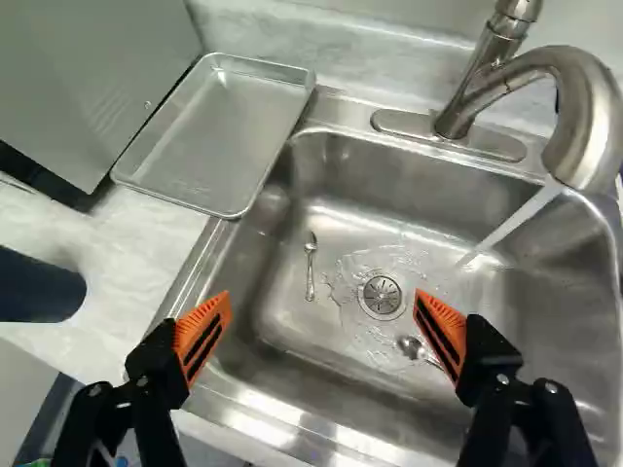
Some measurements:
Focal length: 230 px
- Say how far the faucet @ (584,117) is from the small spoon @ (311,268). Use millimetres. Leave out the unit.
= 458
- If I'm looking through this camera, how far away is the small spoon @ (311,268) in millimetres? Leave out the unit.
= 537
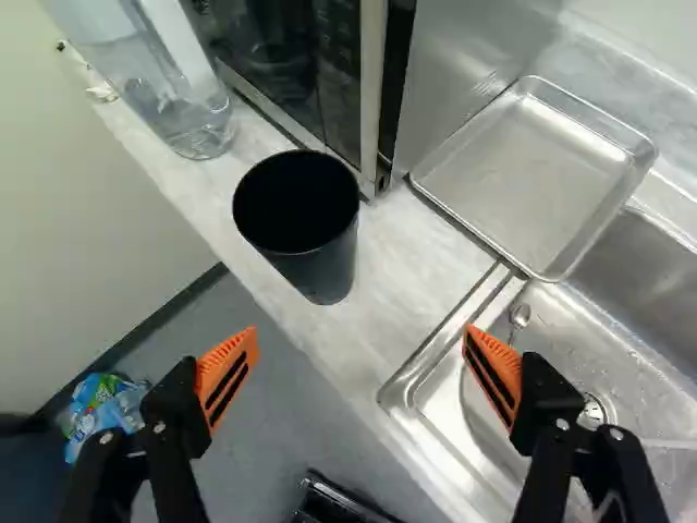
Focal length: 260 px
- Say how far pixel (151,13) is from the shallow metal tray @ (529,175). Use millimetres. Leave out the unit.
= 464
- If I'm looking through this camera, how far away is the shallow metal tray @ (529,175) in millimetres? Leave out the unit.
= 385
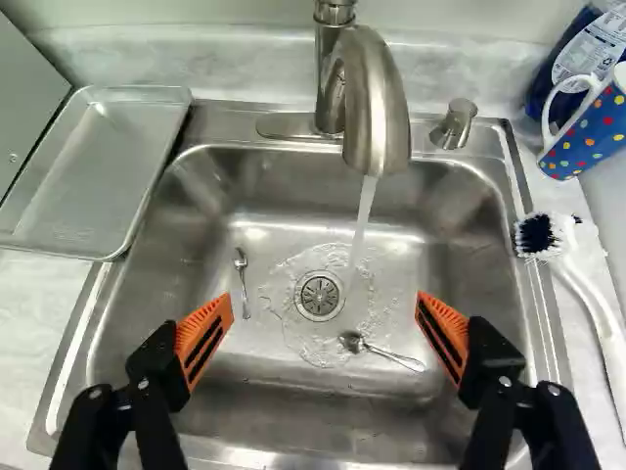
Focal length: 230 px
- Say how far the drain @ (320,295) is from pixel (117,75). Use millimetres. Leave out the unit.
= 574
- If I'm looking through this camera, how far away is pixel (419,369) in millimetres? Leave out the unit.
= 447
